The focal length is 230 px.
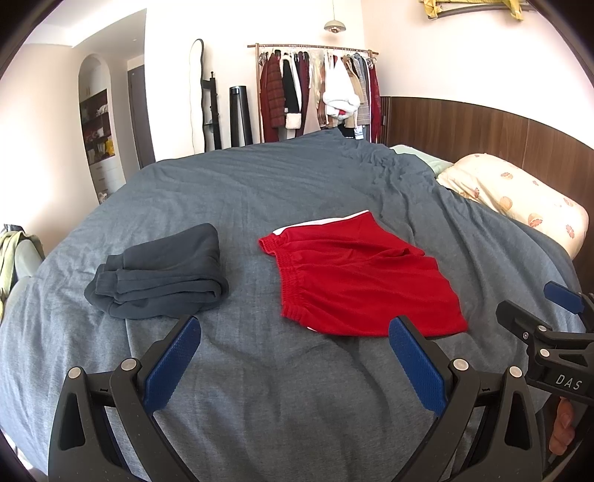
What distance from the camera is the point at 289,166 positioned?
0.987 meters

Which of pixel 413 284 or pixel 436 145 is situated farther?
pixel 436 145

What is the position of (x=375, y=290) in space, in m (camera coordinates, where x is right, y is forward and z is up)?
(0.124, 0.332, -0.059)

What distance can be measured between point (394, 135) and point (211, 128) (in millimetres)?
1562

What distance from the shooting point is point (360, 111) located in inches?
57.63

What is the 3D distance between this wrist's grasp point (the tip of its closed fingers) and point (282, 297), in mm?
206

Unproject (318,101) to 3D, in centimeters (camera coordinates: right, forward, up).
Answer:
(18.1, 142.1, 111.5)

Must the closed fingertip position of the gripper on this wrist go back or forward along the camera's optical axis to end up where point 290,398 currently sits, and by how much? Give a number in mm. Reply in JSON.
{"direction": "forward", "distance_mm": 77}

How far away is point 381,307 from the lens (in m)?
0.307

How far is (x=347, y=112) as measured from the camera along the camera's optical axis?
146.3 cm

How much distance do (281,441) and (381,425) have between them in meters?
0.104

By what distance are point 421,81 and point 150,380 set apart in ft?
5.786

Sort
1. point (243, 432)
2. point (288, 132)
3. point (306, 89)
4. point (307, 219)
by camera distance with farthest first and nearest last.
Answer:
point (288, 132) → point (306, 89) → point (307, 219) → point (243, 432)

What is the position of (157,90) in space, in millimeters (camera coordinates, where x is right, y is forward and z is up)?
(-1258, 1419, 1487)

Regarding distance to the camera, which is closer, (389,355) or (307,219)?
(389,355)

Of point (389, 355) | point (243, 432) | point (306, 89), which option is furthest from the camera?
point (306, 89)

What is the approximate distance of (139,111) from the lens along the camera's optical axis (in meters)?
2.537

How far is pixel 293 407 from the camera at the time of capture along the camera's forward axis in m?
0.196

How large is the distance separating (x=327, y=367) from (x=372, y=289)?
0.473ft

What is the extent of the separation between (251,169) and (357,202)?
1.808ft

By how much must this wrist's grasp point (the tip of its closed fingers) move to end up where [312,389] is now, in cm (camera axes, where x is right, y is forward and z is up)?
(2.0, 8.4, -11.4)

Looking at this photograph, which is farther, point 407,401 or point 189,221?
point 189,221

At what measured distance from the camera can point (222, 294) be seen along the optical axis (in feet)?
1.108

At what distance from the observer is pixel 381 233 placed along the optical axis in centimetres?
50.3

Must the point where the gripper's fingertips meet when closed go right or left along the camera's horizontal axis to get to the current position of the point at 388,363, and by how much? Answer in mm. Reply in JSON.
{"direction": "right", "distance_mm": 112}

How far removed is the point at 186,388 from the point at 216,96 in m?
2.131

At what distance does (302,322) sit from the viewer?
29.2cm
